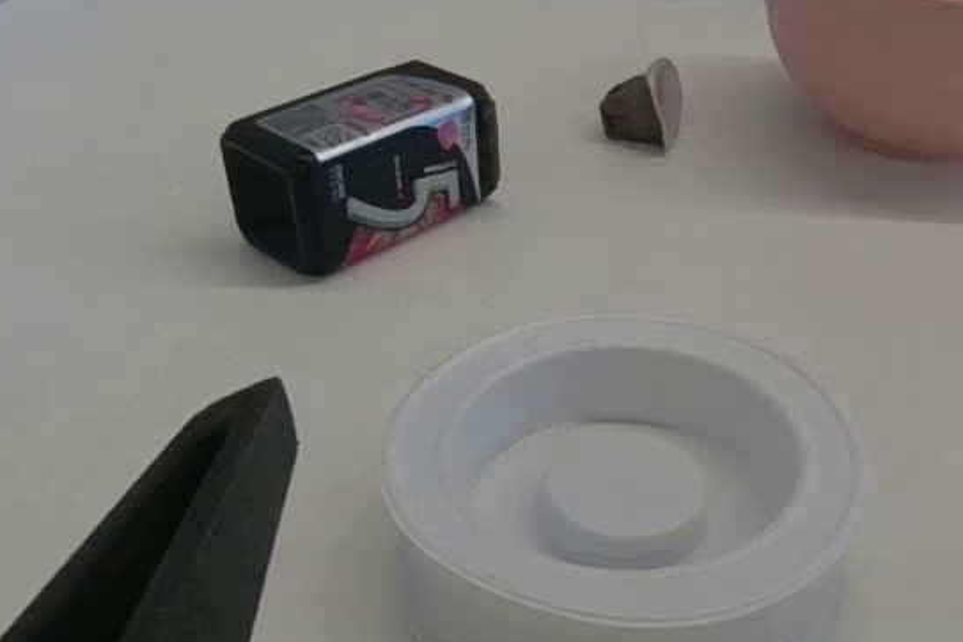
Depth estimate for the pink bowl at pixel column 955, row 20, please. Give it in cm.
37.1
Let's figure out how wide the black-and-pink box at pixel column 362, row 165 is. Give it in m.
0.054
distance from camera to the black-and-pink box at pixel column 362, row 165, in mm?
348
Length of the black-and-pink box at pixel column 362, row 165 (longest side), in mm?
90
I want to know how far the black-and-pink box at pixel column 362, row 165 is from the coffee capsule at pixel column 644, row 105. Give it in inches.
5.1
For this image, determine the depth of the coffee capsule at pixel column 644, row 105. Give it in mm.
434
